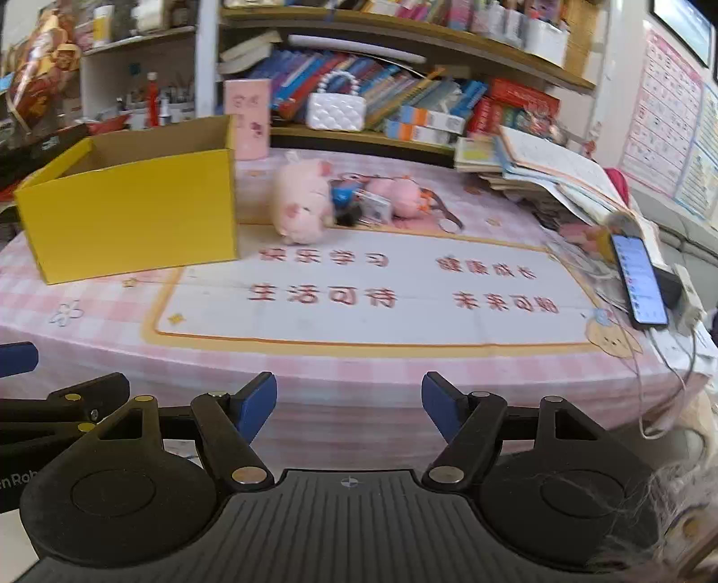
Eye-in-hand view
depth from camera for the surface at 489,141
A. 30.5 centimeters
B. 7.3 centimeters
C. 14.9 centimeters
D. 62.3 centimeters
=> D
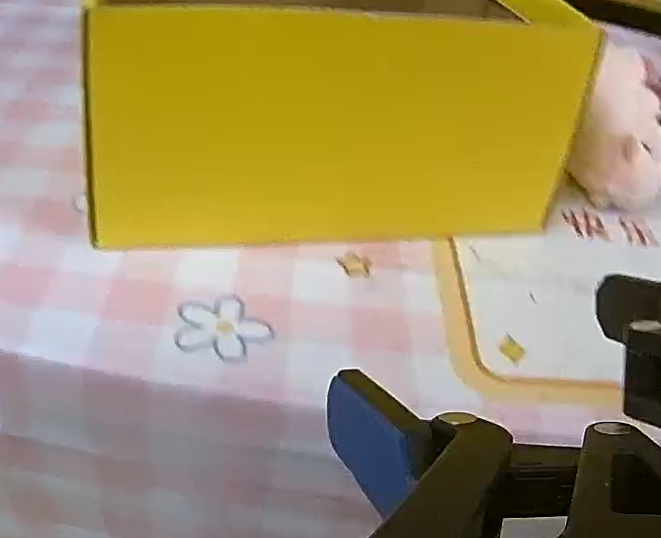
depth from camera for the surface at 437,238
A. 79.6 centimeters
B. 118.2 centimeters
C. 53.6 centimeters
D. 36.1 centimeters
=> D
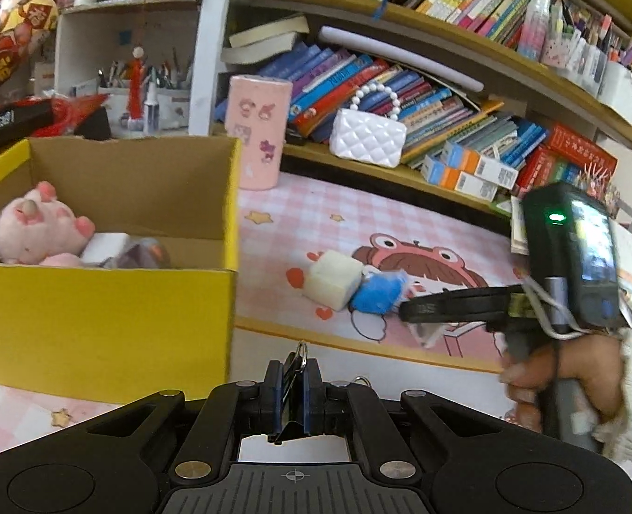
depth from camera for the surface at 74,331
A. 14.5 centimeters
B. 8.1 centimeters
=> A
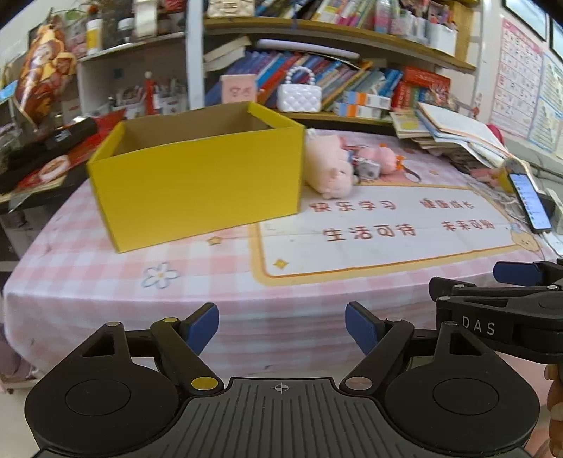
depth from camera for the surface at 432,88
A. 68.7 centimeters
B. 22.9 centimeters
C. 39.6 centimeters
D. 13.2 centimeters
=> A
